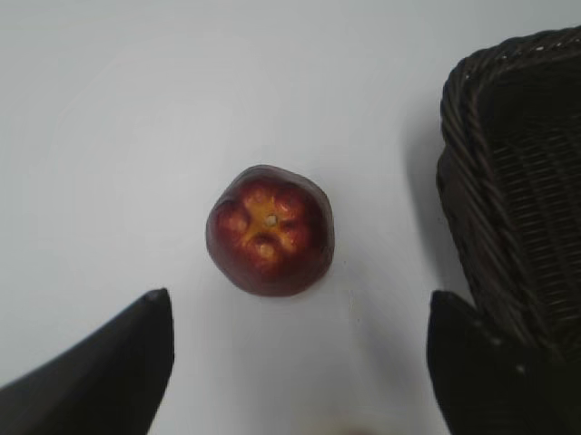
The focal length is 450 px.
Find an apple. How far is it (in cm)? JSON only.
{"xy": [270, 231], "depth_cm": 22.6}
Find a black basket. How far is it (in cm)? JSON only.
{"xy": [508, 181], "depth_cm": 32.0}
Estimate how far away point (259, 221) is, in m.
0.23
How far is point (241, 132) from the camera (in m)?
0.31
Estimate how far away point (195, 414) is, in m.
0.28
